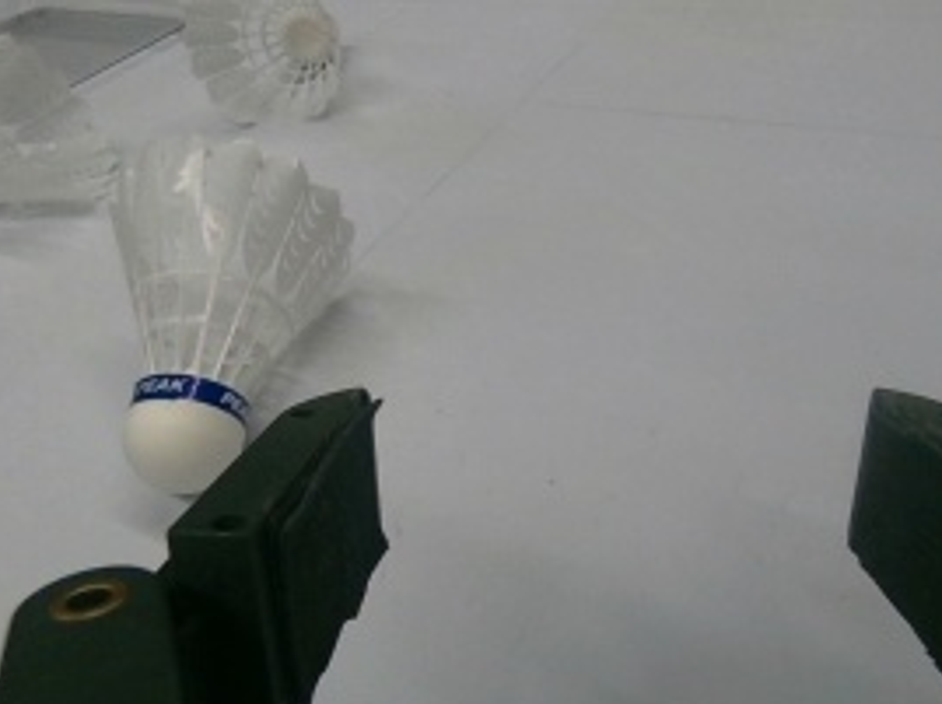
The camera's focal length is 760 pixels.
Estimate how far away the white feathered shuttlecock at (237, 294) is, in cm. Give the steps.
Actual size ≈ 6.8 cm
Edge pixels: (228, 146), (245, 426)
Size in pixels = sqrt((245 - 228)^2 + (426 - 146)^2) = 281 px
Distance from the camera = focal length * actual size / size in pixels = 760 * 6.8 / 281 = 18.4 cm
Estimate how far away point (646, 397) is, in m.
0.186
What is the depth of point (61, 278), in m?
0.259
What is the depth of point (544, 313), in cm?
21.2
